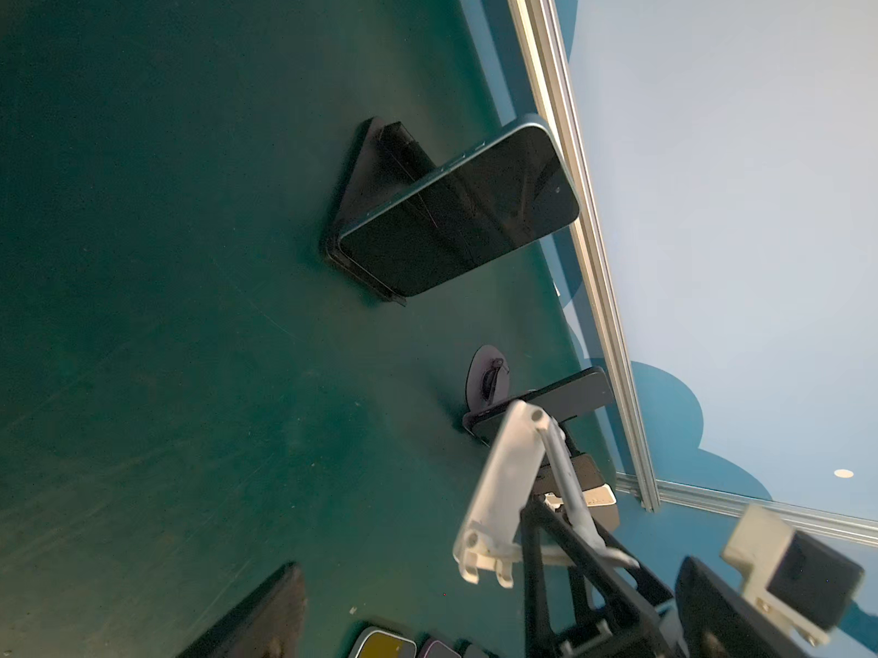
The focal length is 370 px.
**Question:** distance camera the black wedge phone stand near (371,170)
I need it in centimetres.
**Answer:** 26.9

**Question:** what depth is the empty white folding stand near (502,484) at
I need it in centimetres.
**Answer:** 24.8

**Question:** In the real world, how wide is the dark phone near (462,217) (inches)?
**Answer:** 2.6

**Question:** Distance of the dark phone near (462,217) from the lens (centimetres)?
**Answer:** 21.9

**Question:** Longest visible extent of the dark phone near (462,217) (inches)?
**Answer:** 5.7

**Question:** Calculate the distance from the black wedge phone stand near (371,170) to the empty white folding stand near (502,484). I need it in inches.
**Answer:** 9.0

